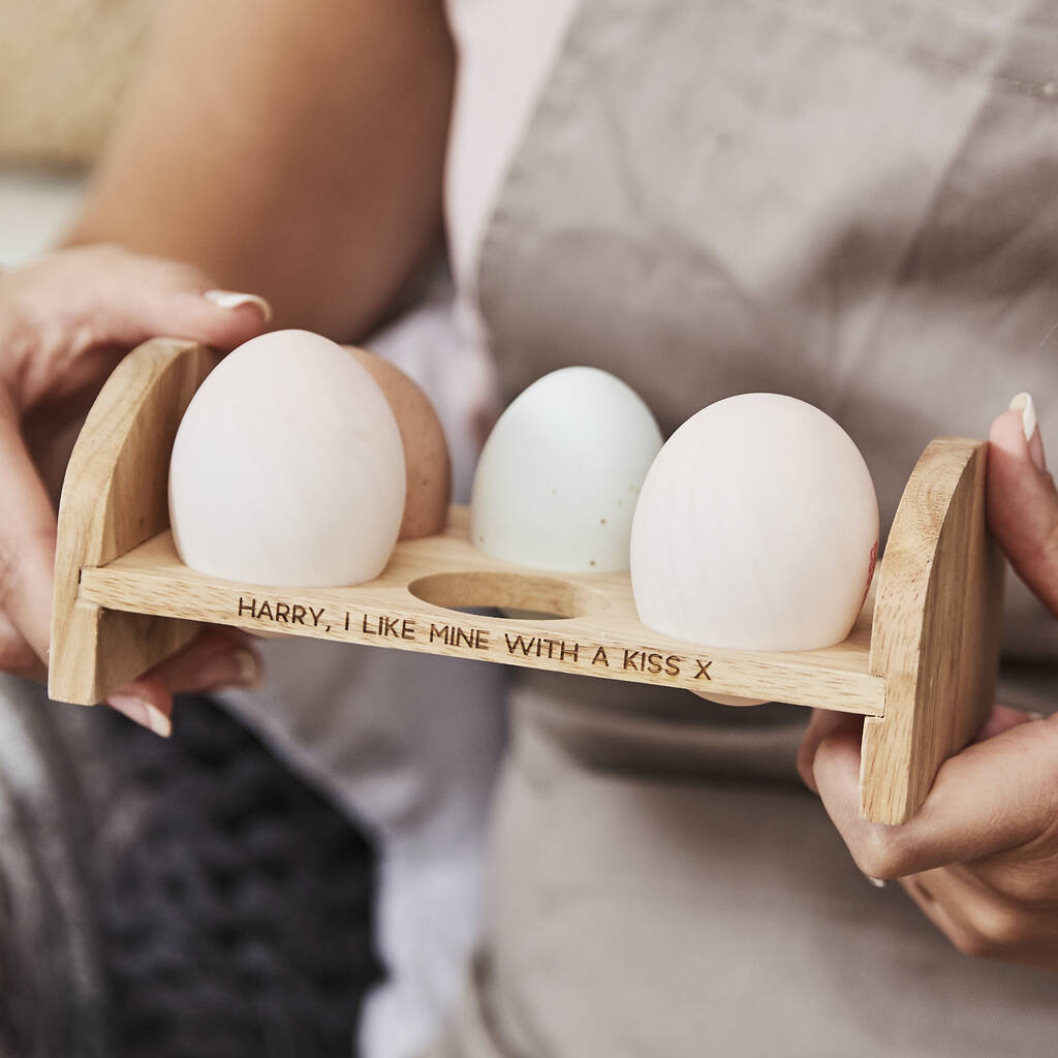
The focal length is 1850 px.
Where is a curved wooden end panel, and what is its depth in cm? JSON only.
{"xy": [933, 628], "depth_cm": 31.9}
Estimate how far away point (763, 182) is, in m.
0.42
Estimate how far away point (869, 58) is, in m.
0.41
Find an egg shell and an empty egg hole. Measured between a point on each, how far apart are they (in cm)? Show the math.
Egg shell: at (288, 468), depth ~ 34.0 cm
Empty egg hole: at (509, 595), depth ~ 37.2 cm
Offset in the image plane ~ 4.7 cm
Depth offset = 37.2 - 34.0 = 3.2 cm
Straight-line distance = sqrt(offset in the image plane**2 + depth offset**2) = sqrt(4.7**2 + 3.2**2) = 5.7 cm
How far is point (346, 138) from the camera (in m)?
0.52
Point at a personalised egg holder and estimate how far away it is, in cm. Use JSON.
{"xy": [589, 627], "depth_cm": 33.3}
